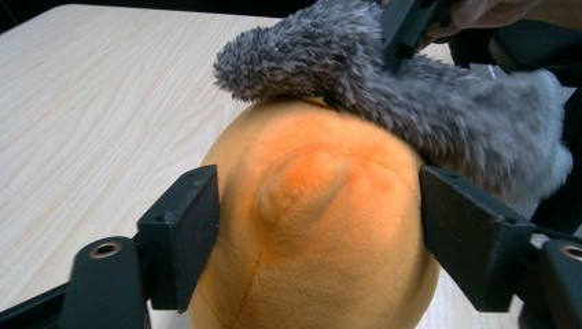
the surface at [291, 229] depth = 8.9 cm
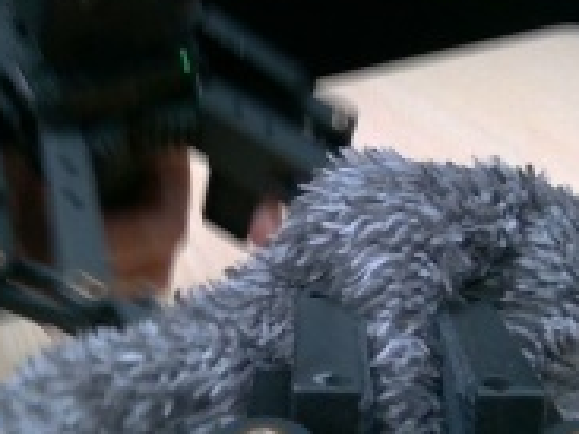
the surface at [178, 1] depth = 18.9 cm
